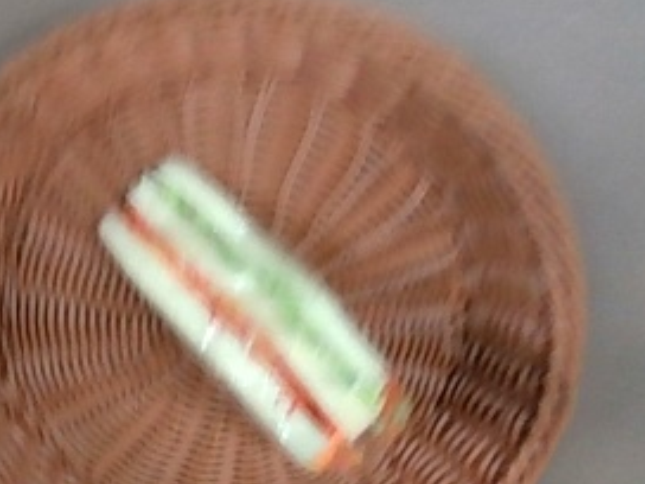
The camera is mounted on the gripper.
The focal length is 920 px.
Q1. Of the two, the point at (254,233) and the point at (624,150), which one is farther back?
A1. The point at (624,150).

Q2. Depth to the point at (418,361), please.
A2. Approx. 43.8cm.

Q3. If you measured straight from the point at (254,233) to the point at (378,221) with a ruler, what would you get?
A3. Approx. 6.8cm.

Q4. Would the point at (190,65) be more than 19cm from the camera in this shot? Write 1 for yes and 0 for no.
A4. 1

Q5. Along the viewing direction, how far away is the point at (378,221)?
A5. Approx. 42.2cm.

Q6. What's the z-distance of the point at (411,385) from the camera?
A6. Approx. 44.2cm.

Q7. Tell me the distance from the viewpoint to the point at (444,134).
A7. Approx. 39.0cm.

